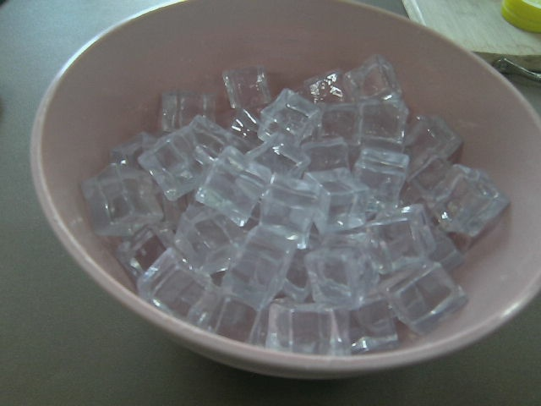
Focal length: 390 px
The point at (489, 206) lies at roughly 18.5 centimetres from the camera.
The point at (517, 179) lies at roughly 18.4 centimetres from the camera.
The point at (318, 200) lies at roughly 17.6 centimetres from the camera.
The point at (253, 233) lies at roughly 17.2 centimetres from the camera.
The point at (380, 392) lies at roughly 18.7 centimetres from the camera.
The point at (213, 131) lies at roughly 20.6 centimetres from the camera.
